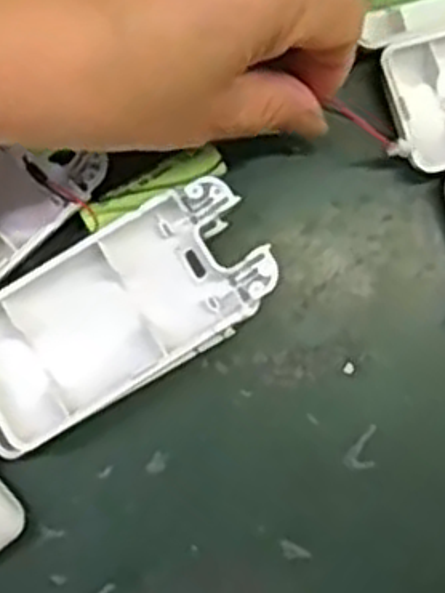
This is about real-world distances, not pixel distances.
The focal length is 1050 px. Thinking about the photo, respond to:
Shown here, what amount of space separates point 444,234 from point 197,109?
112mm

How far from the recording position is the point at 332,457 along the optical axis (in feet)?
1.127

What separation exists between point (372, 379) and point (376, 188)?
0.064m

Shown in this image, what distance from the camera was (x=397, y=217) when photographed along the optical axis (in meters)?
0.354

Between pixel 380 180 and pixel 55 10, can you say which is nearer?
pixel 55 10

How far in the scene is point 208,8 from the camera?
0.852ft

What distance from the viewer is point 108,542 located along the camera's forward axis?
33.9cm

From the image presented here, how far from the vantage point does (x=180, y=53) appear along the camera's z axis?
10.35 inches

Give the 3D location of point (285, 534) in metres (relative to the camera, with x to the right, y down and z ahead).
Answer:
(0.020, 0.074, 0.341)

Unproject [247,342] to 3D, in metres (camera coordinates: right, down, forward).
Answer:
(0.008, 0.014, 0.345)

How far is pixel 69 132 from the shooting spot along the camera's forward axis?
26.6cm

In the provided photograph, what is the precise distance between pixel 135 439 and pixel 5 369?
0.160ft

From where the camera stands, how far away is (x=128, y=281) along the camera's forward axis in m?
0.330

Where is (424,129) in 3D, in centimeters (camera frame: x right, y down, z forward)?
(6.9, -5.7, 35.2)

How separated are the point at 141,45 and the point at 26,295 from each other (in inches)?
3.93

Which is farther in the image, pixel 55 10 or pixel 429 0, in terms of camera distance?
pixel 429 0

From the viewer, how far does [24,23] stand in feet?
0.812

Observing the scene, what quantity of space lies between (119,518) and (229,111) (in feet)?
0.442

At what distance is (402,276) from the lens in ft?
1.151

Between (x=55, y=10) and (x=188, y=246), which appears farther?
(x=188, y=246)

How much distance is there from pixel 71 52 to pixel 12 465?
14.2 centimetres
